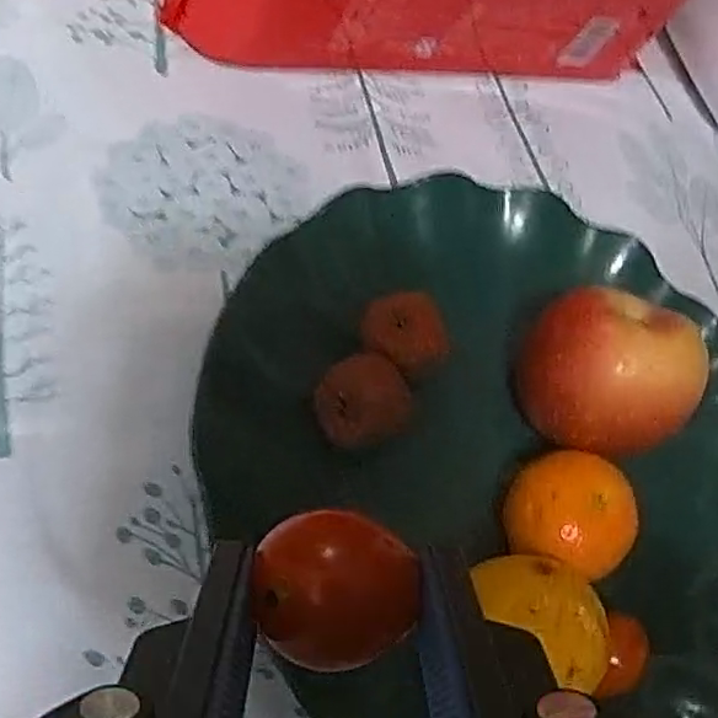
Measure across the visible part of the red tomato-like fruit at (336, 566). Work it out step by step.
Physical size ≈ 2.7 cm
Edges: (336, 509), (336, 673)
Size in pixels = 673 - 509 = 164 px
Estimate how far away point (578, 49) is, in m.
0.38
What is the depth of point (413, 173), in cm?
33.5
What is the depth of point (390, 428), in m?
0.25
